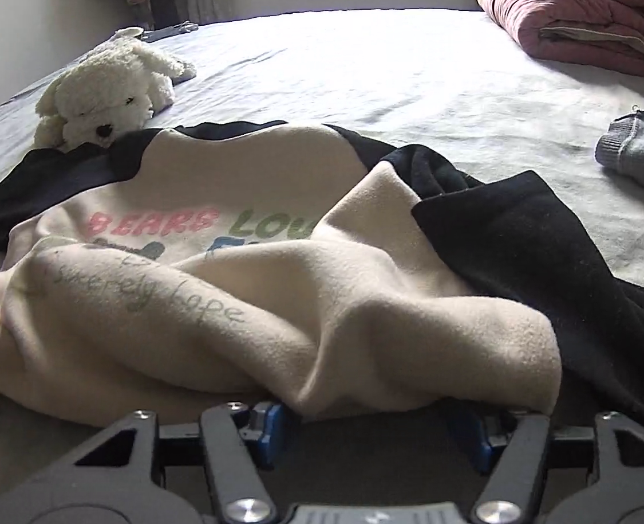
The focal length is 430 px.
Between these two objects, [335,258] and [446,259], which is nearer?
[335,258]

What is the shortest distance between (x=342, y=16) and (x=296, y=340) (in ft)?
4.017

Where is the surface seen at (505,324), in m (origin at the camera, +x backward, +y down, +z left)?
(-0.099, 0.015, -0.046)

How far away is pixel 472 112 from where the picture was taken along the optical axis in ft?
1.308

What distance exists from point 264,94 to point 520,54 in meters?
0.458

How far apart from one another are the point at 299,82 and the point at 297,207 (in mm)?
329

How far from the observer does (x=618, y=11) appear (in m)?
0.527

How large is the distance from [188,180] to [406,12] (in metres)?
1.092

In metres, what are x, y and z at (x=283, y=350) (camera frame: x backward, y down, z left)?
(-0.119, 0.025, 0.011)

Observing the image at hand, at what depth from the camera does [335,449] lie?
0.148 meters

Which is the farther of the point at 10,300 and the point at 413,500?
the point at 10,300

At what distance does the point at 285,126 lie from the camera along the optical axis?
297mm

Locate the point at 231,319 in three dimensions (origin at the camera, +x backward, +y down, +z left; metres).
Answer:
(-0.125, 0.017, 0.027)

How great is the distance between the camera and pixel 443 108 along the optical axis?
41.0cm

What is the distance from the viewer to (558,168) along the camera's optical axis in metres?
0.297

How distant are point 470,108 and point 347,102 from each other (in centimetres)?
13.2

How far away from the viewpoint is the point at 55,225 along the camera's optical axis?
11.26 inches

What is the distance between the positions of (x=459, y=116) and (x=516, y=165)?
115mm

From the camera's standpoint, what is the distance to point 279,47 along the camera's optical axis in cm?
75.8

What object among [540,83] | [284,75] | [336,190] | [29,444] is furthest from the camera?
[284,75]

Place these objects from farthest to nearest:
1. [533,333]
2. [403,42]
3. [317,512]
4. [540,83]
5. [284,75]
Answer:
[403,42] > [284,75] > [540,83] > [533,333] > [317,512]

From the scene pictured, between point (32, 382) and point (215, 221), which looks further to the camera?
point (215, 221)

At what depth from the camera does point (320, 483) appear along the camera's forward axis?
13.7 cm
